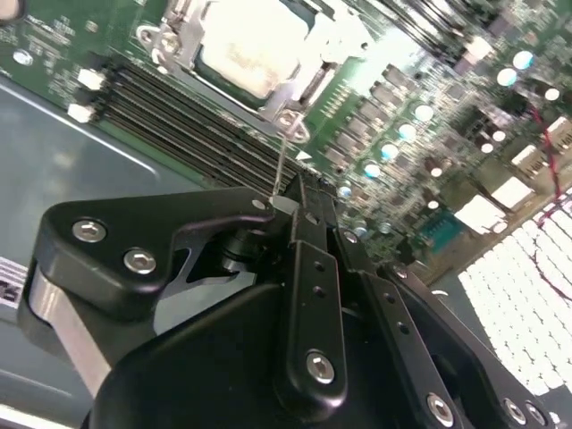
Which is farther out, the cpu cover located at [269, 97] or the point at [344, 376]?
The cpu cover located at [269, 97].
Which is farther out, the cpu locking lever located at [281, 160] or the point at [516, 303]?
The cpu locking lever located at [281, 160].
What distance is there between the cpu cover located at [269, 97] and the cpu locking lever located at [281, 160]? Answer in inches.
1.5 inches.
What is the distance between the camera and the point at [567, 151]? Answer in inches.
7.1 inches.
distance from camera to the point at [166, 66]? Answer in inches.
7.1 inches.
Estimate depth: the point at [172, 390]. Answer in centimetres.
5.5 centimetres.
